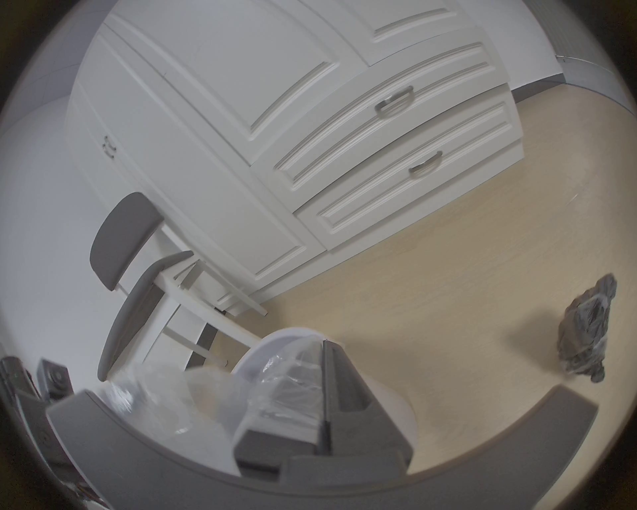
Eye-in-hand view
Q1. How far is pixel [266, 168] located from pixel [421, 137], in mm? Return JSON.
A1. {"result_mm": 417}

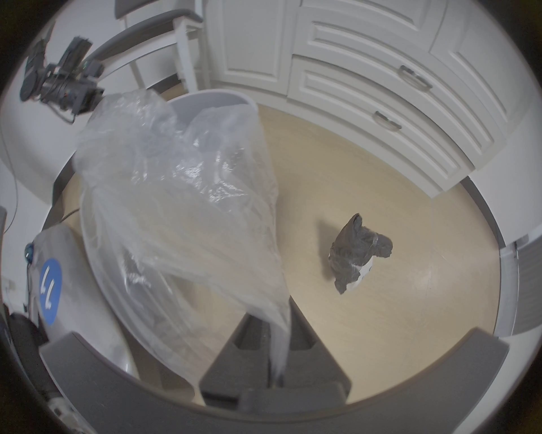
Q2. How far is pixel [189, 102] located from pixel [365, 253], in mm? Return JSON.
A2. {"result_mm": 435}

